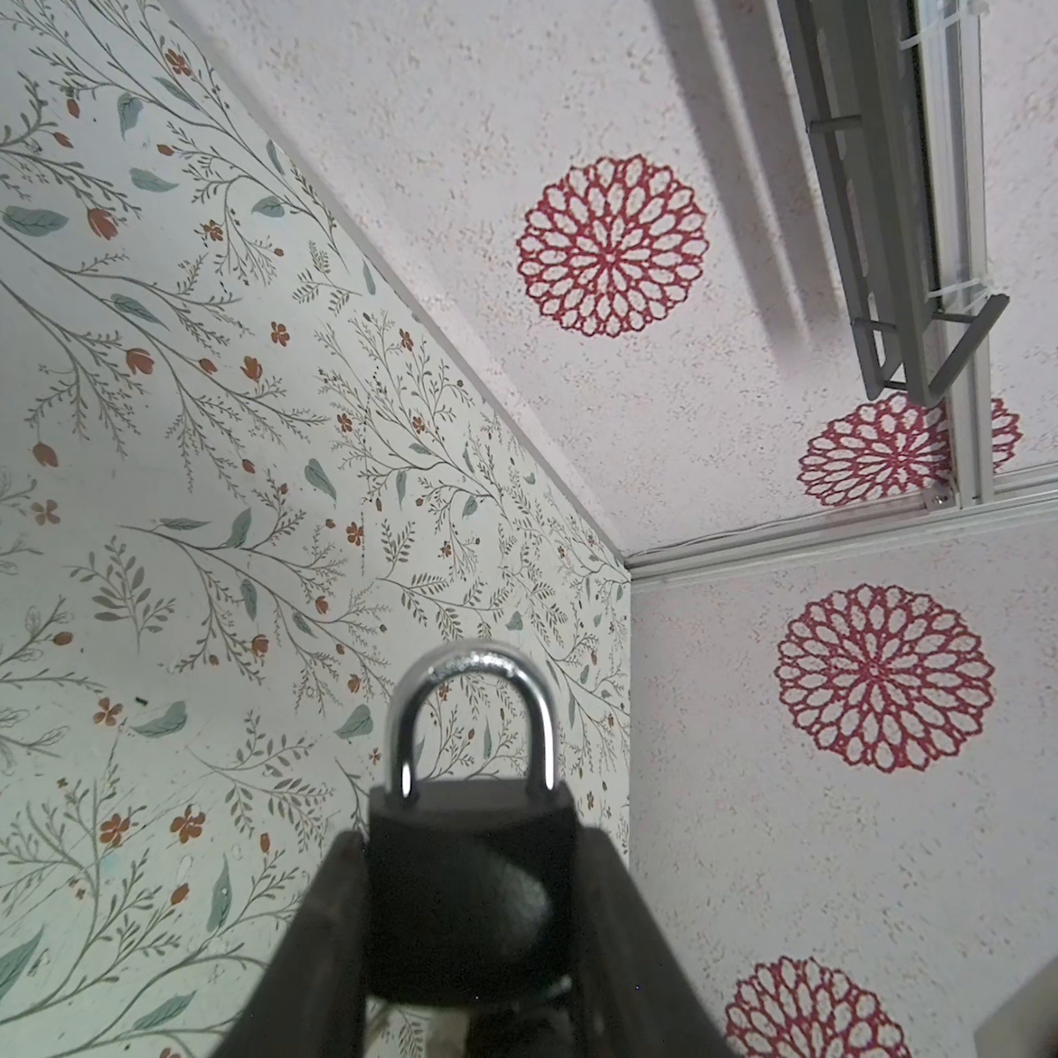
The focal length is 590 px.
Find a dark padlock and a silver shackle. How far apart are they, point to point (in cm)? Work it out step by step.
Dark padlock: at (469, 843), depth: about 8.5 cm
Silver shackle: at (475, 655), depth: about 9.2 cm
Offset across the image: about 2.4 cm
Depth offset = 9.2 - 8.5 = 0.7 cm
Straight-line distance = sqrt(offset across the image^2 + depth offset^2) = sqrt(2.4^2 + 0.7^2) = 2.5 cm
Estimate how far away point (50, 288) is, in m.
0.302
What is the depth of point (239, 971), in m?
0.307
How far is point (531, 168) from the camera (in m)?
0.499
